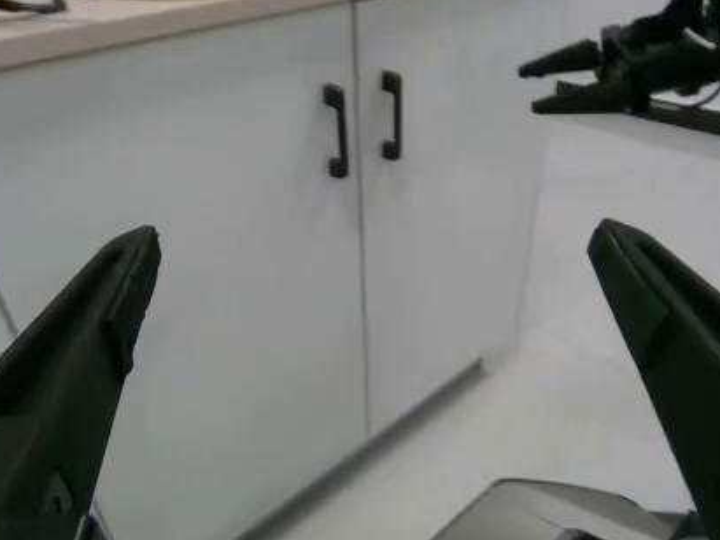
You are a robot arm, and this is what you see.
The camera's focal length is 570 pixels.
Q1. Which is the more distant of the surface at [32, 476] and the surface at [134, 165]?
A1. surface at [134, 165]

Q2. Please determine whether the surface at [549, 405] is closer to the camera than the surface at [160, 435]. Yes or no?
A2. No.

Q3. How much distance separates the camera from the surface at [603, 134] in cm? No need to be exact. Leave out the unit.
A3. 225

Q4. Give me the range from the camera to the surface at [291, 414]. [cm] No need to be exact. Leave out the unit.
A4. 75

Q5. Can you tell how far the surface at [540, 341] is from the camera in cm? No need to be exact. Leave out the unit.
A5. 127

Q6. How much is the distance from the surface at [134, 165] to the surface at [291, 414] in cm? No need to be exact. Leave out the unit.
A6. 40

